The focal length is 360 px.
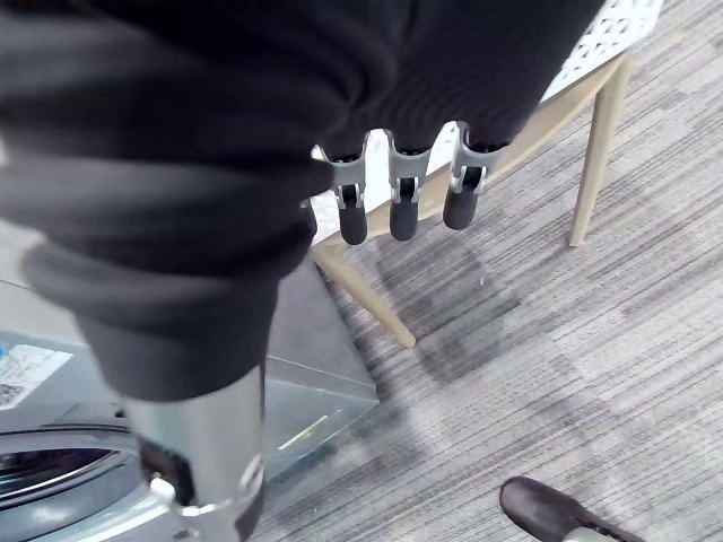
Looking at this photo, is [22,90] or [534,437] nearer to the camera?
[22,90]

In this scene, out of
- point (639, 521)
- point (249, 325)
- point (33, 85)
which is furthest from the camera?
point (639, 521)

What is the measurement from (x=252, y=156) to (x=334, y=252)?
1.020 feet

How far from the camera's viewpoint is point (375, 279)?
75.3 cm

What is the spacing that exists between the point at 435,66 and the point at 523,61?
1.7cm

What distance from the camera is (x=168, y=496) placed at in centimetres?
7.6

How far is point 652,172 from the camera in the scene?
597 mm

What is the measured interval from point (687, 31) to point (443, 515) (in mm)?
979

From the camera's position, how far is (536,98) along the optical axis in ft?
0.267

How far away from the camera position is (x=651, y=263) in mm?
552

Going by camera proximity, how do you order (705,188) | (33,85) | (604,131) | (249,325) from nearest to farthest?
1. (33,85)
2. (249,325)
3. (604,131)
4. (705,188)

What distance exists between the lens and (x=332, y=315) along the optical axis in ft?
2.341

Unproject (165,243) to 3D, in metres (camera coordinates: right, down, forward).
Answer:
(-0.025, -0.006, 0.050)

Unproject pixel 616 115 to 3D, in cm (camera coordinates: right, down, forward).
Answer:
(26.5, -16.8, 34.8)

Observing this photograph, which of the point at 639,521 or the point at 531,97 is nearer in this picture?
the point at 531,97

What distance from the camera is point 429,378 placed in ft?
2.079

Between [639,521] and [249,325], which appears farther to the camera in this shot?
[639,521]

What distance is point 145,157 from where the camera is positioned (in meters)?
0.044

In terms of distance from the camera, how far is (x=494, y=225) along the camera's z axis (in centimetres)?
68.3

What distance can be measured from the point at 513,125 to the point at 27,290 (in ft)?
0.828

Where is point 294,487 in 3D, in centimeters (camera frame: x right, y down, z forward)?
(-9.4, 37.3, 67.1)

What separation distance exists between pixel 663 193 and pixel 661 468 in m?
0.419

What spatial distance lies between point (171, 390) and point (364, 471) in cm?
64.6
